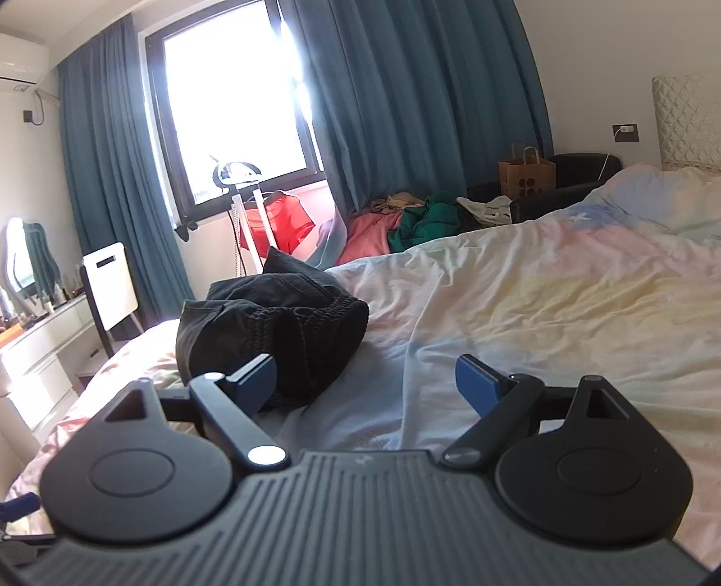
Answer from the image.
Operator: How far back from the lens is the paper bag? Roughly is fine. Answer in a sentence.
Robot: The paper bag has a depth from the camera of 1.6 m.
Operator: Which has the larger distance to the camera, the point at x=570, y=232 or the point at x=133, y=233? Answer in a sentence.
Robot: Checking the point at x=570, y=232 against the point at x=133, y=233, the farther from the camera turns out to be the point at x=133, y=233.
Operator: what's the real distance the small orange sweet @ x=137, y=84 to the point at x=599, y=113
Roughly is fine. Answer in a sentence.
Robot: I don't see any small orange sweet in this image.
